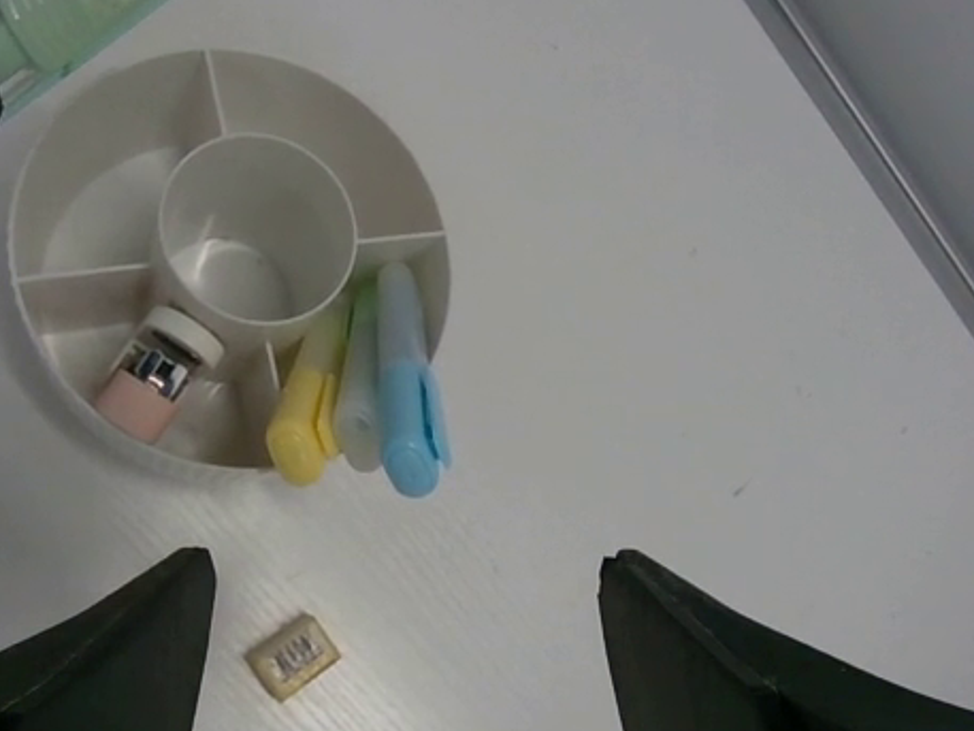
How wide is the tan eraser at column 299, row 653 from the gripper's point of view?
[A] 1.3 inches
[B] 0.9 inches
[A] 1.3 inches

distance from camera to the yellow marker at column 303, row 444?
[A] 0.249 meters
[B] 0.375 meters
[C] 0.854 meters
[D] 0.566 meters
[A] 0.249 meters

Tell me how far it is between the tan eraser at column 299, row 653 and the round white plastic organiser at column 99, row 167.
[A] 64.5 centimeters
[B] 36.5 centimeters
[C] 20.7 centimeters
[C] 20.7 centimeters

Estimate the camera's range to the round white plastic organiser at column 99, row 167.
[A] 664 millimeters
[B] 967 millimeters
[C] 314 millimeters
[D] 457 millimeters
[C] 314 millimeters

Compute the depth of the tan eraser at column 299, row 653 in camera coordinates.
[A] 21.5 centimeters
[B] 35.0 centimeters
[B] 35.0 centimeters

